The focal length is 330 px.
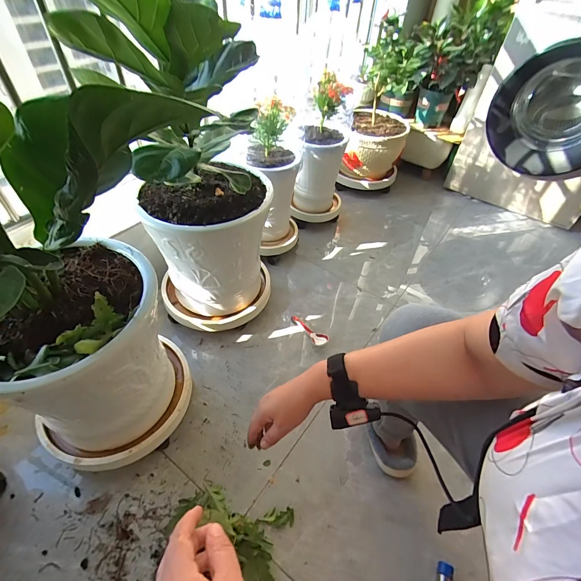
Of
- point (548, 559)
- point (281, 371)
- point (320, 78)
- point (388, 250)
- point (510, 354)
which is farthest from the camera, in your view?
point (388, 250)

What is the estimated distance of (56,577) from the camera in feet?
2.076

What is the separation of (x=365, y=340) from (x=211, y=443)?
1.746 feet

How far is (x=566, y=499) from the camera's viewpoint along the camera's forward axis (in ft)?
0.634

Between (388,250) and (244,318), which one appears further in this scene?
(388,250)

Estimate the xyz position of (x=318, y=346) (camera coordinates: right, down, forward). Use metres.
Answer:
(0.087, 0.169, 1.010)

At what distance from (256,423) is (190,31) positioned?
66.0cm

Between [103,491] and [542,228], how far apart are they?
181.4cm

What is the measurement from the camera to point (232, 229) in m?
0.772

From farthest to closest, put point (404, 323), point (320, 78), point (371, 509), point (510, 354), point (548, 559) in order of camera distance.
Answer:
point (320, 78) > point (371, 509) > point (404, 323) > point (510, 354) > point (548, 559)

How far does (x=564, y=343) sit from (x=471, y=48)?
1437 millimetres

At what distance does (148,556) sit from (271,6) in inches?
51.66

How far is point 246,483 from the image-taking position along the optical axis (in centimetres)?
76.8

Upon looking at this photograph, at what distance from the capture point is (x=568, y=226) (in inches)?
55.80

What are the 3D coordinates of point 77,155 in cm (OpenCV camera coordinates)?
(-22.6, -14.3, 35.2)

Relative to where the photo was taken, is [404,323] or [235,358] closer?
[404,323]

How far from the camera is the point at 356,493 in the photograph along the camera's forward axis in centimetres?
76.5

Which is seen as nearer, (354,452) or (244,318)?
(354,452)

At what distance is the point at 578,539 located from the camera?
0.184 meters

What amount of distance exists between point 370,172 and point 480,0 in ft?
2.265

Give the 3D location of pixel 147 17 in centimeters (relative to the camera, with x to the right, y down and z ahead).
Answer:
(-24.0, -45.8, 55.8)

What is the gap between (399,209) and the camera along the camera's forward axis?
1619 millimetres

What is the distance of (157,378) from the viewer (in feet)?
2.371
